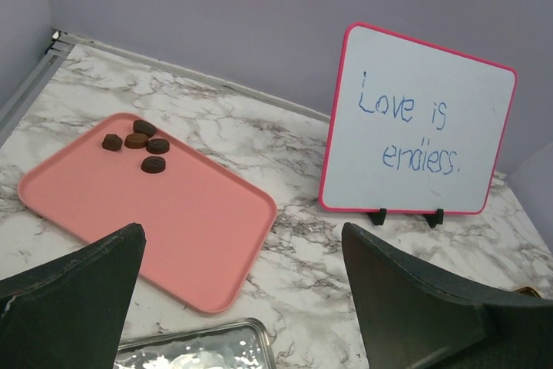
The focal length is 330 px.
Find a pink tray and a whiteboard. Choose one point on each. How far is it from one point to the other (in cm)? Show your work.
Pink tray: pixel (203, 213), depth ~ 48.8 cm
Whiteboard: pixel (423, 98), depth ~ 58.3 cm
Gap in the image plane ~ 42.0 cm
Depth gap = 58.3 - 48.8 = 9.5 cm
Straight-line distance = sqrt(gap in the image plane**2 + depth gap**2) = sqrt(42.0**2 + 9.5**2) = 43.1 cm
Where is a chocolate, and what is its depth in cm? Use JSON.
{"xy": [111, 144], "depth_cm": 48.9}
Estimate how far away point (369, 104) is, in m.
0.545
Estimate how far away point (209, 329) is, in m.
0.390
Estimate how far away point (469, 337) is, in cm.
6.1
